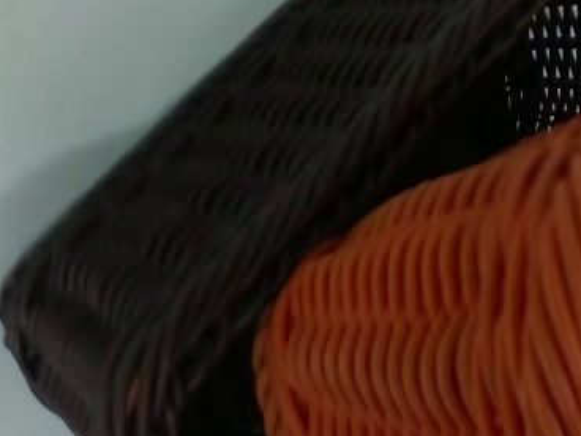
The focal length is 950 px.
- Q: distance between point (153, 368) and point (518, 109) in centimetres? Format: JSON
- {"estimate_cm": 26.0}
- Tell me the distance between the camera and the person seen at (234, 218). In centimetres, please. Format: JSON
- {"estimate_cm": null}
- How far does the camera sit from point (24, 360) in centimetres? Format: JSON
- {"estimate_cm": 27.3}
- Point to the brown basket, then give the depth in centimetres. Format: JSON
- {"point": [335, 120], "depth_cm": 25.4}
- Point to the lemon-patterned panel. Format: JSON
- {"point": null}
